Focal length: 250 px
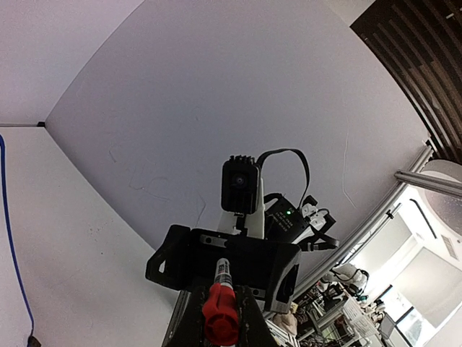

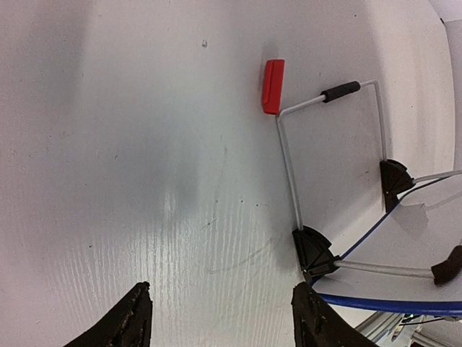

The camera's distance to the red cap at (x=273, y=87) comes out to 0.163 m.
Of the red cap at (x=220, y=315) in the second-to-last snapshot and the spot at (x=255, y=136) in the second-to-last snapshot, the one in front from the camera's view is the red cap at (x=220, y=315) in the second-to-last snapshot.
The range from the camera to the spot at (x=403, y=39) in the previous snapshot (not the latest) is 1.506 m.
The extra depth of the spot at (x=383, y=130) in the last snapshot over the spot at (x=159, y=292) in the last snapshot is 0.105 m.
